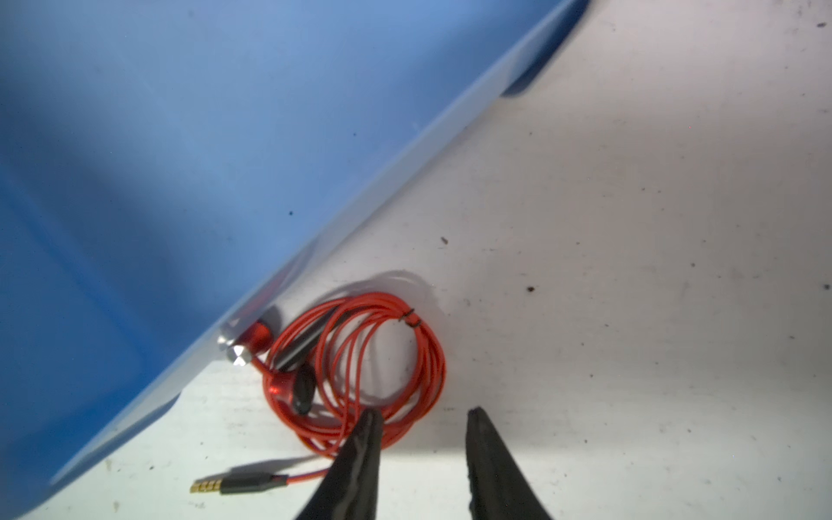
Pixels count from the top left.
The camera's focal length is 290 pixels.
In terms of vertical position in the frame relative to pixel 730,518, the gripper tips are further up.
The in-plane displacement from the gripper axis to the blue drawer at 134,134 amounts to 102 mm left and 78 mm up.
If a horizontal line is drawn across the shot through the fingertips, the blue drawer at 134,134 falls above it.
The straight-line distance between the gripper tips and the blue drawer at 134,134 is 137 mm.
